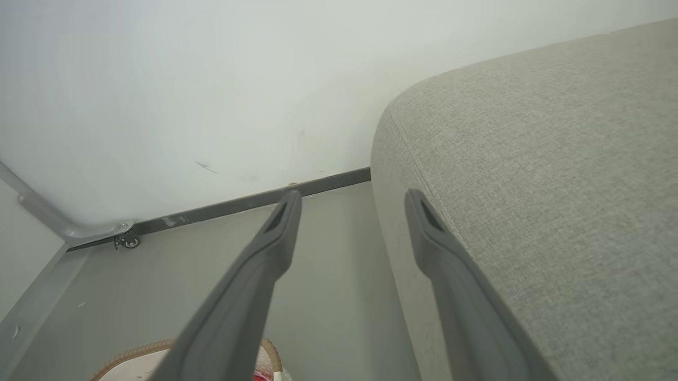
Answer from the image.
- camera depth of point 434,247: 8.6 centimeters.
- distance between point 499,174 and point 265,154: 59.5 centimeters.
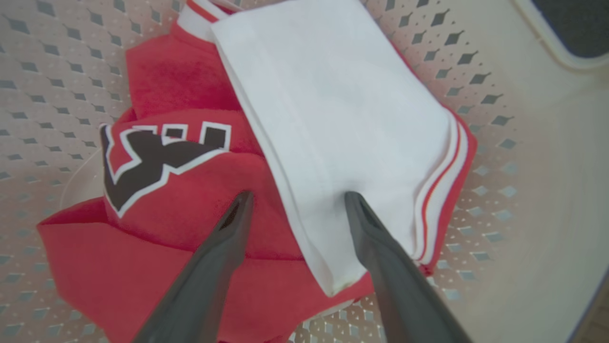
- camera depth of point 97,170: 17.9 centimeters.
- distance between point 459,48 and point 536,275: 10.7 centimeters.
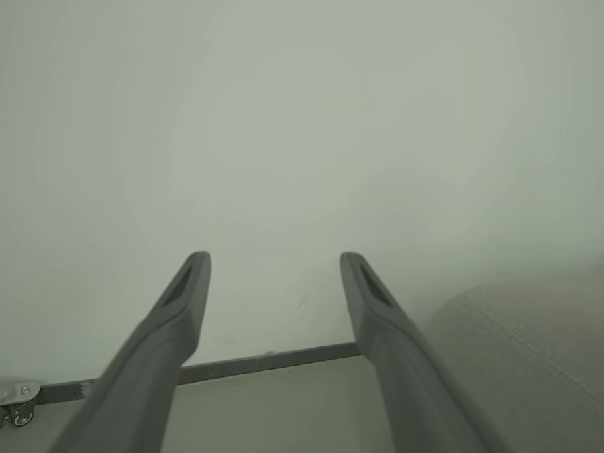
- camera depth of point 101,271: 57.8 centimeters.
- distance between point 370,113 and point 419,278: 44.2 centimeters.
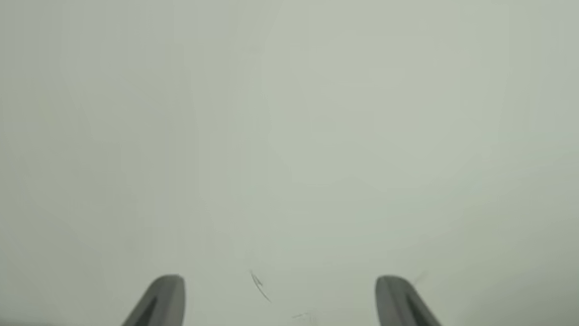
- camera depth of point 293,285: 78.9 centimeters.
- distance between point 537,170 and point 293,285: 42.5 centimeters.
